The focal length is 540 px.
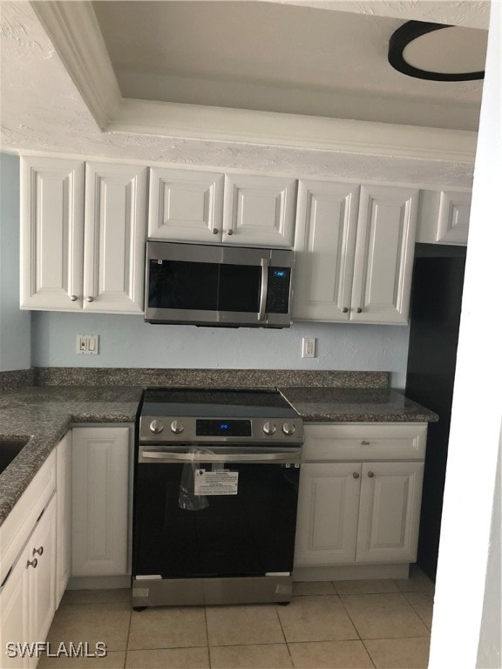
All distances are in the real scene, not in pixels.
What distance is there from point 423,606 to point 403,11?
2551mm

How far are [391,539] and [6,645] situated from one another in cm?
189

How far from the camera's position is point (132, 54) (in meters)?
2.14

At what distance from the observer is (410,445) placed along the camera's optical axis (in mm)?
2729

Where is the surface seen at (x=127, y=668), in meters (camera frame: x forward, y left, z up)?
(2.10, 0.48, -1.30)

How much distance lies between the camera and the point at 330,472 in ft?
8.75

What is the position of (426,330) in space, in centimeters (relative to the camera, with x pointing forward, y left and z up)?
(300, -98, 2)

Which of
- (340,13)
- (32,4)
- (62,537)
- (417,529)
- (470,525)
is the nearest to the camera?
(470,525)

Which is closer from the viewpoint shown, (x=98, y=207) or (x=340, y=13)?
(x=340, y=13)

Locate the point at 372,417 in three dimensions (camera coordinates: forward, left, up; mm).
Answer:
(2646, -597, -409)

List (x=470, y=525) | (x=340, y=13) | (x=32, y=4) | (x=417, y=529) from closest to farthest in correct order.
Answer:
(x=470, y=525) → (x=32, y=4) → (x=340, y=13) → (x=417, y=529)

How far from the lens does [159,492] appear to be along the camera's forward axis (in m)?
2.43

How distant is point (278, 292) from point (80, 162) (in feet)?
3.71

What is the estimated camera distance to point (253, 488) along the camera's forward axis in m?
2.49

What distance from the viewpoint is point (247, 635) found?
234 centimetres

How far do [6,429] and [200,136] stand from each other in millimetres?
1405

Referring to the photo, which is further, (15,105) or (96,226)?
(96,226)

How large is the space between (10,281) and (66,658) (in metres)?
1.74

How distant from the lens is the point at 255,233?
270cm

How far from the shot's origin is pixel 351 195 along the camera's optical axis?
276cm

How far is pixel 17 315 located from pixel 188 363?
0.94 metres

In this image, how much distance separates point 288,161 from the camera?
2.47m

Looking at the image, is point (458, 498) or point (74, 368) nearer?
point (458, 498)
